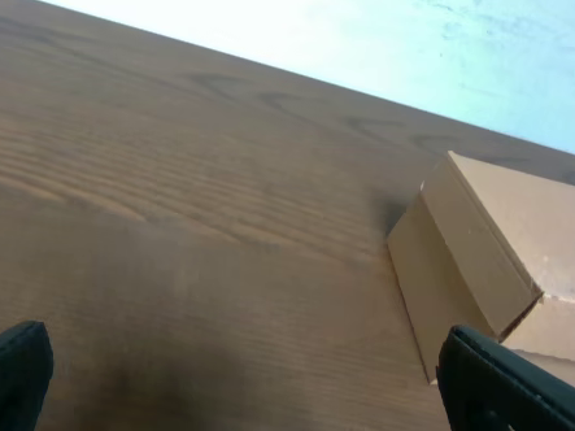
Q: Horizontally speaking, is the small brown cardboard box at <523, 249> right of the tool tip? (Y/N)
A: Y
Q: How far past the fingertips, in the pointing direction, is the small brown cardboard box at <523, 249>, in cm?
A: 12.7 cm
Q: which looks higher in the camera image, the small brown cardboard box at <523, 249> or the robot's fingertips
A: the small brown cardboard box at <523, 249>
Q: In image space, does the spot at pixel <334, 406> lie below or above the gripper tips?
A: below
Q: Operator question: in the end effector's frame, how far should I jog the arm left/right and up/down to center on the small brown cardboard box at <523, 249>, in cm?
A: right 15.7 cm, then down 5.7 cm
